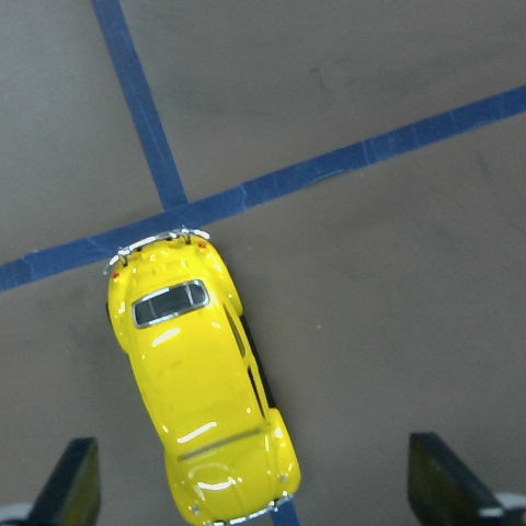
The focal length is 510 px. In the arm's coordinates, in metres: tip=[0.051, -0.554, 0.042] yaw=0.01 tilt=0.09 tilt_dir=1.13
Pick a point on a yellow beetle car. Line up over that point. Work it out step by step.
Yellow beetle car: at (174, 306)
Where the gripper would land: (246, 433)
Offset right in the picture ≈ -0.024 m
Offset up in the picture ≈ 0.045 m
Picture right, in the arm's axes = (cos(yaw), sin(yaw)) = (cos(0.01), sin(0.01)) = (1.000, 0.010)
Picture up, in the arm's axes = (-sin(yaw), cos(yaw)) = (-0.010, 1.000)
Move = offset right · picture right + offset up · picture up = -0.024 · (1.000, 0.010) + 0.045 · (-0.010, 1.000) = (-0.024, 0.045) m
Goal = tip + move = (0.051, -0.554) + (-0.024, 0.045) = (0.027, -0.509) m
Distance to move = √((-0.024)² + 0.045²) = 0.051 m
Lined up to begin with (within 0.02 m)? 0.051 ≥ 0.02, so no
